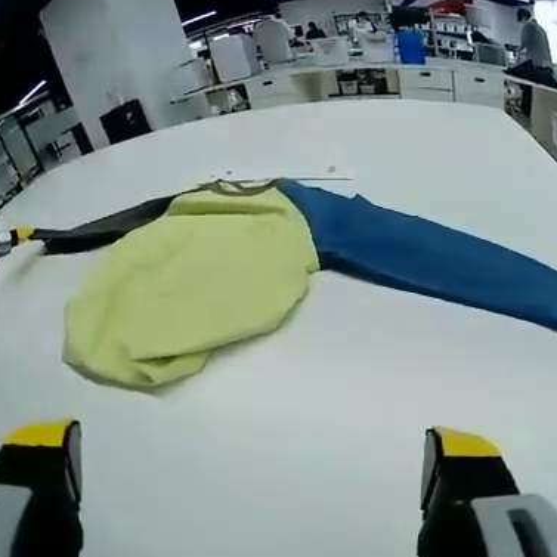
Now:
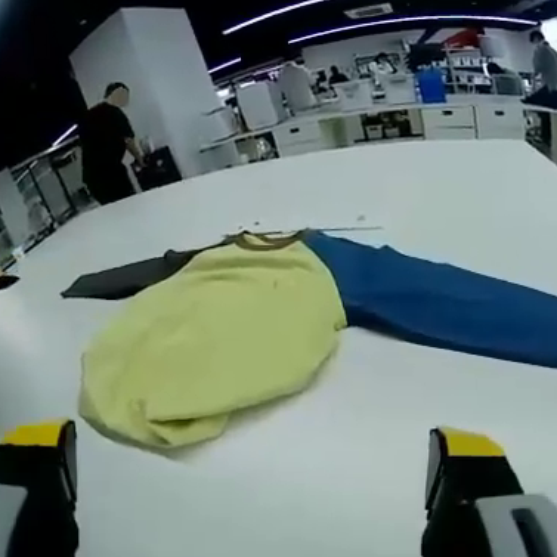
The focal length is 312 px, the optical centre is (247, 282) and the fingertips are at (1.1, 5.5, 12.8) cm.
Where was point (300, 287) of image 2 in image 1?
[275, 232]
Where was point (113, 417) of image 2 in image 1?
[97, 361]
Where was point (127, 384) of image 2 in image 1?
[110, 329]
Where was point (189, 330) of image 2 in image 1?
[169, 274]
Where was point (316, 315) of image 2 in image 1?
[290, 259]
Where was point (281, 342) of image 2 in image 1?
[257, 283]
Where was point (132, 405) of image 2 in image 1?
[115, 348]
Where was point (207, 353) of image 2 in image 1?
[186, 295]
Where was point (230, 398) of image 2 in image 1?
[209, 337]
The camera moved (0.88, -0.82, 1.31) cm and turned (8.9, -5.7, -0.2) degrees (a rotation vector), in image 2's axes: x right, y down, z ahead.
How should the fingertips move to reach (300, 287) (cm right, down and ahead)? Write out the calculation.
In image 1: (275, 232)
Lens distortion: small
Corrected for the turn = (275, 232) rotated by (-8.9, 5.7, 0.2) degrees = (306, 281)
Shift in x = 306 − 300 = 6 px, too small to triangulate
Estimated depth ≈ 35.8 cm
Right of the camera = (x − centre x) × depth ÷ focal length = (300 − 247) × 35.8 ÷ 312 = 6.1 cm
Down from the camera = (y − centre y) × depth ÷ focal length = (287 − 282) × 35.8 ÷ 312 = 0.6 cm
From the fingertips = (right, down, depth) − fingertips = (6.1, 0.6, 35.8) − (1.1, 5.5, 12.8) = (5.0, -4.9, 23.0) cm
Would the fingertips close on that exact spot? no
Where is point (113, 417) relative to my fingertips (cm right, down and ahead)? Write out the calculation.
In image 1: (97, 361)
Lens distortion: too large to triangulate
Estimated depth ≈ 26.6 cm
Right of the camera ≈ -13.2 cm
Down from the camera ≈ 13.2 cm
From the fingertips = (right, down, depth) − fingertips = (-13.2, 13.2, 26.6) − (1.1, 5.5, 12.8) = (-14.3, 7.7, 13.8) cm
Would the fingertips close on that exact spot? no
